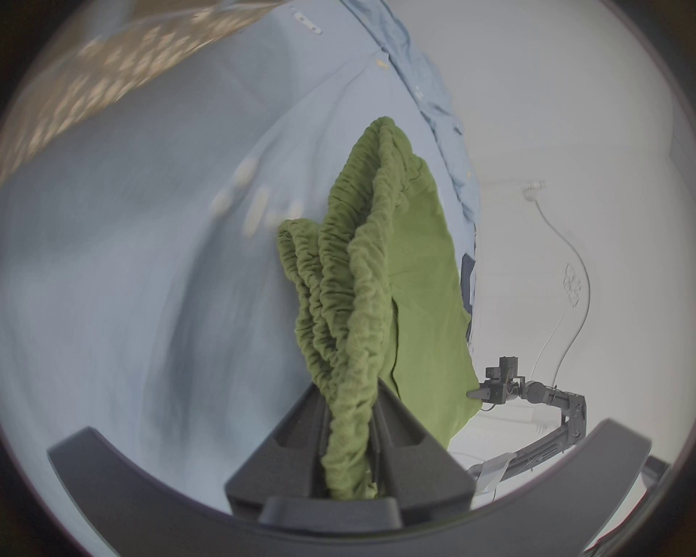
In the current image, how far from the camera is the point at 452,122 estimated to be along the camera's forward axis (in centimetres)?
44.3

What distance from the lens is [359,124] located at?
157 mm

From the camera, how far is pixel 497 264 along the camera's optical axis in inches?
34.61

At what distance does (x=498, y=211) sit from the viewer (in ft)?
3.130

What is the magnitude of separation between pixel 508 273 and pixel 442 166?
29.67 inches

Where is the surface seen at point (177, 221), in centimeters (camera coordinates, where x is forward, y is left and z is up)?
(6.8, 8.1, 2.8)

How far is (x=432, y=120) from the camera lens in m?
0.382

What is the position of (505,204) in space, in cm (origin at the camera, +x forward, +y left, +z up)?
(93.5, -101.2, 47.9)

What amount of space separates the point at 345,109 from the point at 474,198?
785mm

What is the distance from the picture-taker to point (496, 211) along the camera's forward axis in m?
0.964

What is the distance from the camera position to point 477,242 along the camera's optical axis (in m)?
0.995

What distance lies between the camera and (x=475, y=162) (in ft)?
4.086

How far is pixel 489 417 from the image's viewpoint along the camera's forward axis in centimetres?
62.7

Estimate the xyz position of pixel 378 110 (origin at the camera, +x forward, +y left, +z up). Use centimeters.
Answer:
(18.8, -3.9, 21.5)

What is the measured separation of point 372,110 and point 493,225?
117.6 cm

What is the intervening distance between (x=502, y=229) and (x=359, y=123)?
3.922ft

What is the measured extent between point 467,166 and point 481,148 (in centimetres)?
116.1
